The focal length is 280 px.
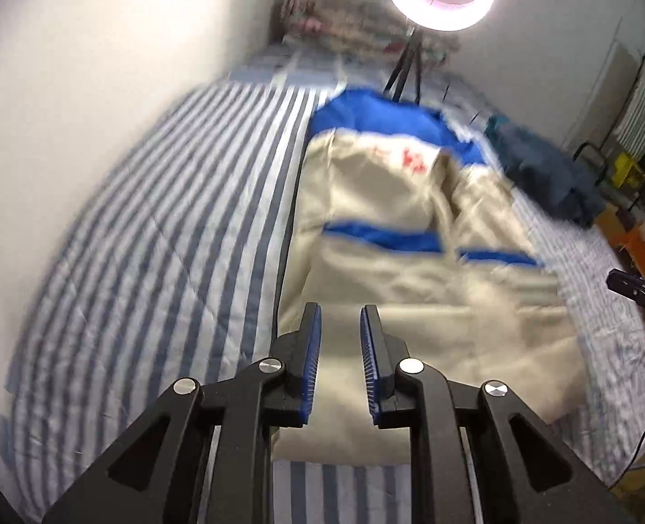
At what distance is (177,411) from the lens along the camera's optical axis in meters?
0.06

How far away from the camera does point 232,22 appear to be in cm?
50.6

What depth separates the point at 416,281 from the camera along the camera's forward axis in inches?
9.34

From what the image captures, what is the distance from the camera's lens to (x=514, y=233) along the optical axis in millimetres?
303

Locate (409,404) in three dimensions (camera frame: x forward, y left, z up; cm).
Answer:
(6.8, -2.4, -4.0)

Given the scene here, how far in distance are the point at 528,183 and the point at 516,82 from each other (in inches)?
61.31

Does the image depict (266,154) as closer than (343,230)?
No

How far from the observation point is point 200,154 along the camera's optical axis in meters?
0.34

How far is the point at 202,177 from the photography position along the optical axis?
310 mm

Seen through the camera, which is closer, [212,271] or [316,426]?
[316,426]

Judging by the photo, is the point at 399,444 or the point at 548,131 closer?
the point at 399,444

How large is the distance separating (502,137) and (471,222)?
348 mm

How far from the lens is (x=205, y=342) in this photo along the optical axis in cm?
20.3

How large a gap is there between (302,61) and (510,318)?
0.89 m

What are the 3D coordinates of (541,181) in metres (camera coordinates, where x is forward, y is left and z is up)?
(0.398, -0.420, 0.148)

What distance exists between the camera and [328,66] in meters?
0.70

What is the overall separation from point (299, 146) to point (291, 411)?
1.254ft
